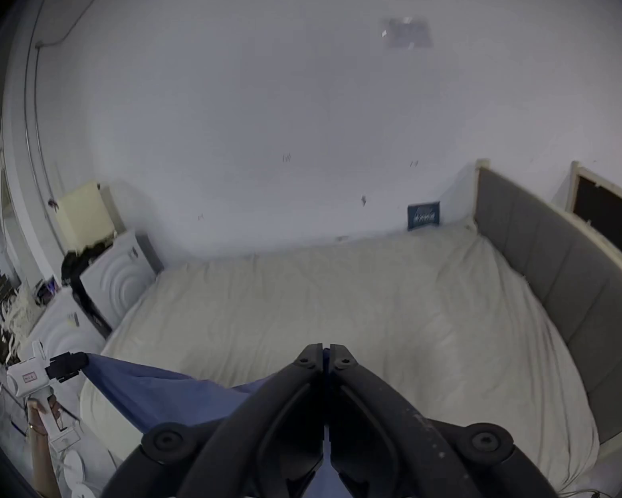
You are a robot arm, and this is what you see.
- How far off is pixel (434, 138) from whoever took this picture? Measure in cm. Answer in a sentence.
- Pixel (434, 138) has a depth from the camera of 88.1 cm.
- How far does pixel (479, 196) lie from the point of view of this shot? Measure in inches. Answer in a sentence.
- The distance from the camera to pixel (479, 196) is 33.5 in.
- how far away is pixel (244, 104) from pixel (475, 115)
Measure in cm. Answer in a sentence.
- The distance from pixel (475, 115) to pixel (244, 104) is 112.1 cm.
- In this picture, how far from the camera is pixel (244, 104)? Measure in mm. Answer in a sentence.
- From the lens, pixel (244, 104) is about 935 mm away.
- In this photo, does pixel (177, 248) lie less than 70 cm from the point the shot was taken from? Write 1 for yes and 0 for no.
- 0
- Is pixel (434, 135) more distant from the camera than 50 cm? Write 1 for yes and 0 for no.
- 1
